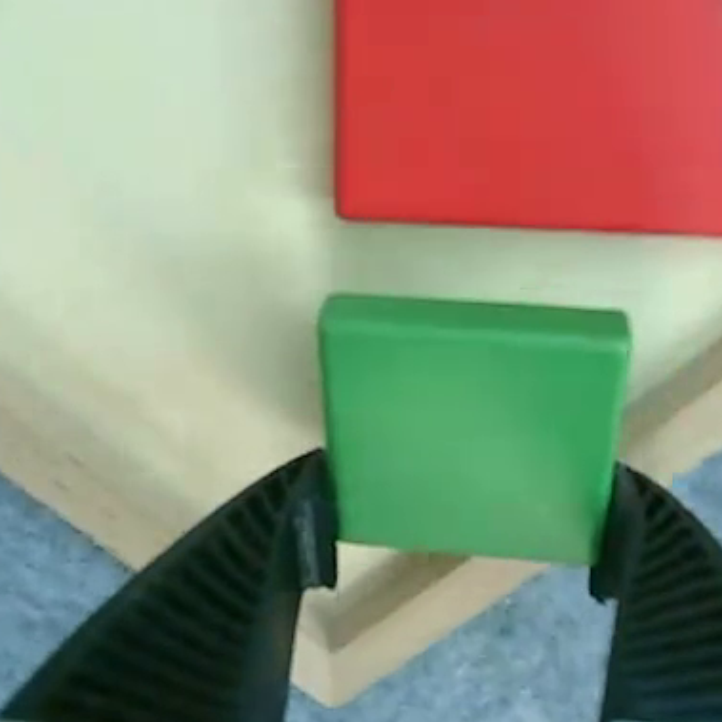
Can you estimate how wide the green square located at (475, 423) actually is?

3.5 cm

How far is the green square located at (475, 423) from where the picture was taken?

10.4 cm

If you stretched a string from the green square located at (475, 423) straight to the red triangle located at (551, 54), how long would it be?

4.4 cm

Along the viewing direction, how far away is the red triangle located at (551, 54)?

9.7 cm

